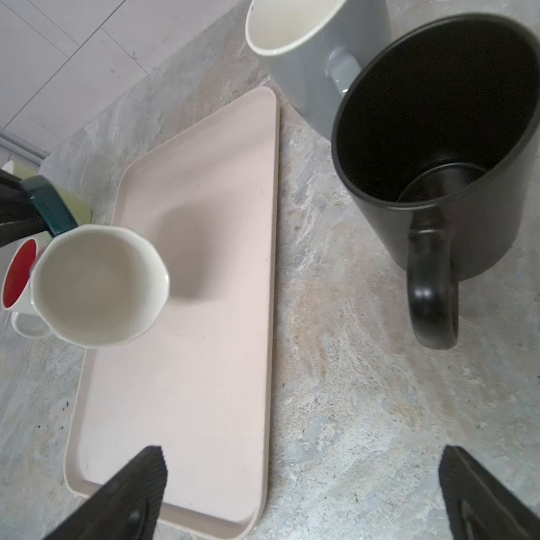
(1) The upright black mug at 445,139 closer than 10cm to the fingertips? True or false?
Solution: False
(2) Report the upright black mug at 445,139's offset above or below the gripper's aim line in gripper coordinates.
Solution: 8.0cm up
